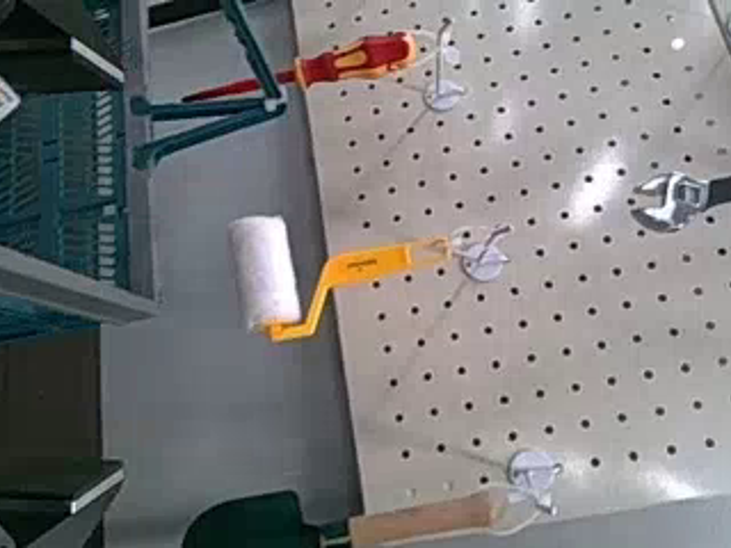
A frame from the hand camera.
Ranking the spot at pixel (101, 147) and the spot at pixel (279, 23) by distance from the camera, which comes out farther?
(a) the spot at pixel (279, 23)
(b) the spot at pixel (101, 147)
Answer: a
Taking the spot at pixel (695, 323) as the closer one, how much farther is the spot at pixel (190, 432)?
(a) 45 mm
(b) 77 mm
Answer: b
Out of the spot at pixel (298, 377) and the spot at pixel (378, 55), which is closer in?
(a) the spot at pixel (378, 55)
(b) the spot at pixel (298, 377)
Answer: a
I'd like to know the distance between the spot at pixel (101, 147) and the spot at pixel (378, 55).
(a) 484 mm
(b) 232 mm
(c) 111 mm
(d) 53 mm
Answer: b
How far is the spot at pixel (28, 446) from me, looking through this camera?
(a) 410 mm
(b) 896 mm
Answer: a
